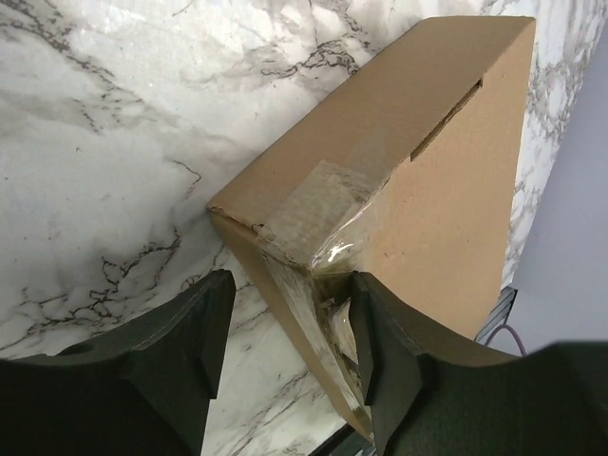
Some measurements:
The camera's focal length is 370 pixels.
Q: how far away is the flat brown cardboard express box at 446,209 from the camera in this shot
[m]
A: 0.183
Q: I'd like to know which is nearer the camera: point 327,244 or point 558,27.
A: point 327,244
Q: For the log: distance between point 558,27 and the flat brown cardboard express box at 446,209 (m)?
A: 0.386
Q: Measure point 219,158 to point 327,244, straight line. [m]
A: 0.063
Q: What's the distance from my viewpoint to point 219,158 (m)?
A: 0.155
Q: What's the depth of point 20,191 in this frame (m)?
A: 0.109
